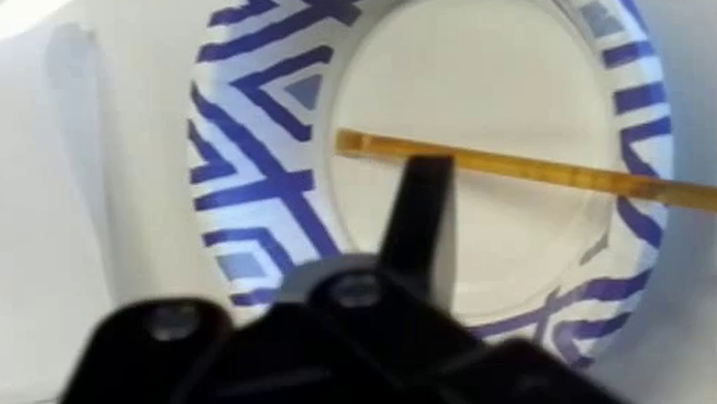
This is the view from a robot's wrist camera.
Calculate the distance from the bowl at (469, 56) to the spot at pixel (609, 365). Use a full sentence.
From the bowl at (469, 56) to the spot at pixel (609, 365) it is 96 mm.

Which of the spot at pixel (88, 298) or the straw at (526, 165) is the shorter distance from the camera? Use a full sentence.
Looking at the spot at pixel (88, 298) and the straw at (526, 165), the camera sits closer to the straw at (526, 165).

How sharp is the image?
Somewhat blurry and soft

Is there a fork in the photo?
No, there is no fork in view.

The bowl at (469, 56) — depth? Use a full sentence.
In this image, the depth of the bowl at (469, 56) is roughly 294 mm.

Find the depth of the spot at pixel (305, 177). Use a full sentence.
From the lens, the spot at pixel (305, 177) is about 324 mm away.

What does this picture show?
A black gripper is held over a white paper plate or bowl with a blue-purple patterned rim, and a thin amber stick lies across it.

